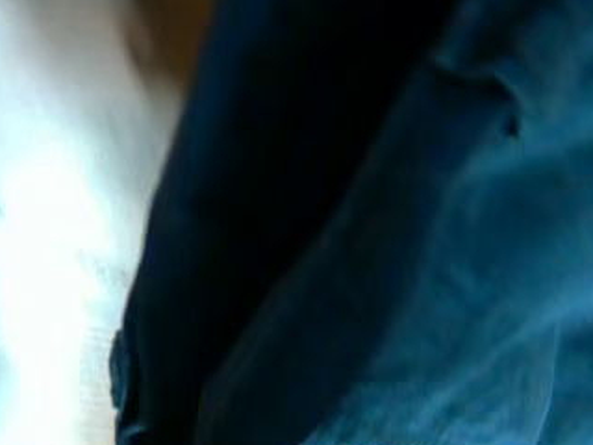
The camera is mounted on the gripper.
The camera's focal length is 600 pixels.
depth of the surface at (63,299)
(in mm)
166 millimeters
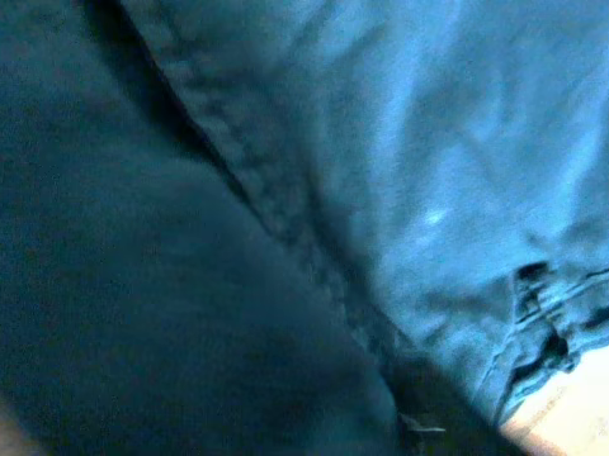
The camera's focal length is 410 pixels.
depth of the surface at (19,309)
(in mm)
74 millimeters
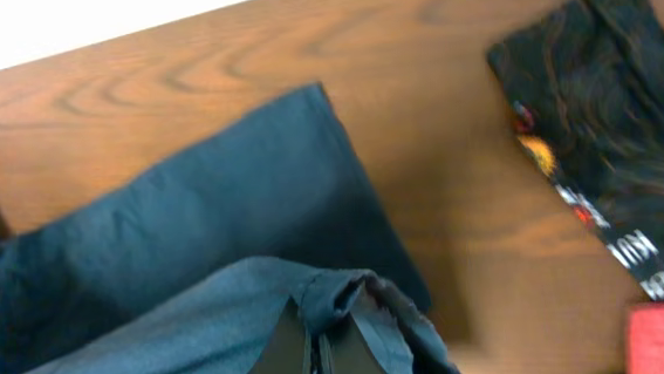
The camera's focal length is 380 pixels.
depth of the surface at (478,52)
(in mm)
381 millimeters
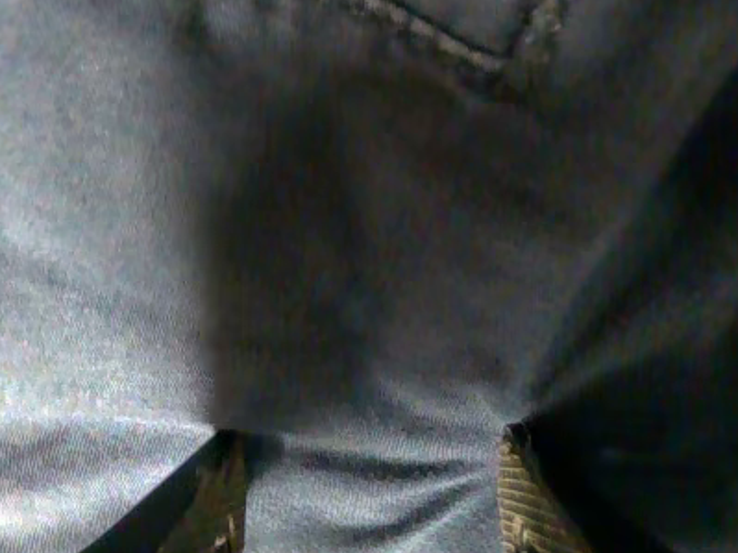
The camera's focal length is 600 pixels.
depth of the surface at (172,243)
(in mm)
78 millimeters
